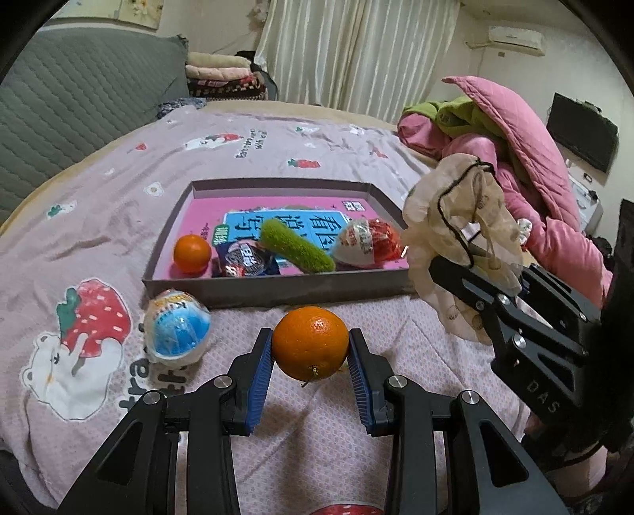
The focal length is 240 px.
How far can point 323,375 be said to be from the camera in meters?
0.106

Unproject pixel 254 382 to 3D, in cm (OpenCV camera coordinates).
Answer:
(-2.1, 4.0, 8.1)

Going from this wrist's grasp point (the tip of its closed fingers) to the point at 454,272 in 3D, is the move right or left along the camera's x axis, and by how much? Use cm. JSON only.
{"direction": "right", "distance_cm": 7.8}

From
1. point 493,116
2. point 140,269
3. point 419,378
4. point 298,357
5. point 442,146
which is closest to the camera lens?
point 298,357

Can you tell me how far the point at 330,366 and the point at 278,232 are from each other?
0.419 ft

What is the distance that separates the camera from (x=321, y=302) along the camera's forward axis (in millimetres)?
228

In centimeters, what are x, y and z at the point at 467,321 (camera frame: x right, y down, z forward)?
(8.9, 2.9, 11.8)

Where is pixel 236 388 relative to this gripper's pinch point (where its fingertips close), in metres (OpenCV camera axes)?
(-0.027, 0.006, -0.054)

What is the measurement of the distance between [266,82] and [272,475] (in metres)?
2.769

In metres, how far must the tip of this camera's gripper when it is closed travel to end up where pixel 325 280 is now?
0.084

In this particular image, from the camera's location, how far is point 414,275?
141mm

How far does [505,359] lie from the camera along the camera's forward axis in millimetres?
76

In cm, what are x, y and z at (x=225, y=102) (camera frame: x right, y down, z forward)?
(-55.9, -107.3, 121.2)

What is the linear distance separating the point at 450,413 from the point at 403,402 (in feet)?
0.061

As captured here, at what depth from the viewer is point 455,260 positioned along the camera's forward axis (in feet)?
0.388

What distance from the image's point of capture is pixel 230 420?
6.4cm

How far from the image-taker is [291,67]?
76.82 inches

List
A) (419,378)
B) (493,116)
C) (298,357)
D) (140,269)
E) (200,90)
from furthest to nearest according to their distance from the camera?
(200,90)
(493,116)
(140,269)
(419,378)
(298,357)

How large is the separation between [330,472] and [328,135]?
2.691ft

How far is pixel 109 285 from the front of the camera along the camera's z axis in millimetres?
187

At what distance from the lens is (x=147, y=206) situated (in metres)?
0.301

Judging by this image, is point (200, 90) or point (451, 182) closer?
point (451, 182)

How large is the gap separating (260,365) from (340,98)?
296.0 cm

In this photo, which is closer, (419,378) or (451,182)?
(451,182)

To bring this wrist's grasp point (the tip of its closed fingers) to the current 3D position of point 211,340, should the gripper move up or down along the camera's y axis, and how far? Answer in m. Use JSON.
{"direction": "down", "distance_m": 0.021}

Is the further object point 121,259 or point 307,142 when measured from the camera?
point 307,142

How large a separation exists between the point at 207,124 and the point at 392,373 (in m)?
0.887
